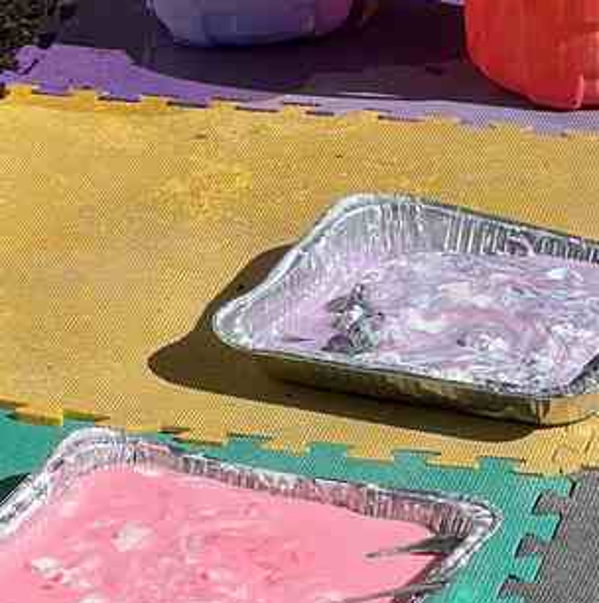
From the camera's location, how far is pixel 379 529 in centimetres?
372

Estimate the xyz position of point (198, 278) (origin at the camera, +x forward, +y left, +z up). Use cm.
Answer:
(444, 18, 4)

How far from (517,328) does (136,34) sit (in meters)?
1.52

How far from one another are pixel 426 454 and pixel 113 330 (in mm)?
649

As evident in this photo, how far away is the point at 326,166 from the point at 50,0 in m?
1.03

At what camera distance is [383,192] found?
464cm

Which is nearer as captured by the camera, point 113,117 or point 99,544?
point 99,544

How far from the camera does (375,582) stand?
142 inches

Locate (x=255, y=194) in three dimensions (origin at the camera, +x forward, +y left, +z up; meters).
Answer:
(4.71, 0.08, 0.20)

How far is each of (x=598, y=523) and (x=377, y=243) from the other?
33.5 inches

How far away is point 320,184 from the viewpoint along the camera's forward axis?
473 cm

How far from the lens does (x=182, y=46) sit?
5294 mm

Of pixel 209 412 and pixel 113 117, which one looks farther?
pixel 113 117

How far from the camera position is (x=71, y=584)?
360 centimetres

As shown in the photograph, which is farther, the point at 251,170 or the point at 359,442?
the point at 251,170

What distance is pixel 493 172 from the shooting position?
187 inches

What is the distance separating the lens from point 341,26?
5.33 metres

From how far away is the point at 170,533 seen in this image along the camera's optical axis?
371cm

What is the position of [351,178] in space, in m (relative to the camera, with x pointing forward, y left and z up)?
(4.74, -0.10, 0.23)

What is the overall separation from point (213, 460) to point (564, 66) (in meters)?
1.43

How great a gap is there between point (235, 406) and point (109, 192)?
2.54 ft
